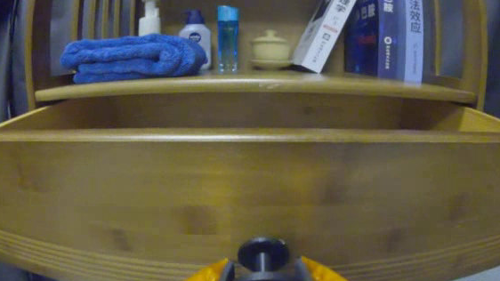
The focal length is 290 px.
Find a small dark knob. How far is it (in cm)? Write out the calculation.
Pixel: (264, 254)
Edges: (237, 255), (288, 255)
Span in the image = 288 - 237 = 51 px
Actual span: about 2.7 cm
Distance from the camera = focal length * actual span / span in the image = 290 * 2.7 / 51 = 15.4 cm
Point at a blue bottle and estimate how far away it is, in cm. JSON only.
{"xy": [229, 14], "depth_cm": 46.9}
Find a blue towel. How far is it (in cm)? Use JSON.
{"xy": [134, 56], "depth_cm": 30.1}
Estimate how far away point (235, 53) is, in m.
0.51
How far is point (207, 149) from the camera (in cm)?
13.3
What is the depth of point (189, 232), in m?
0.15
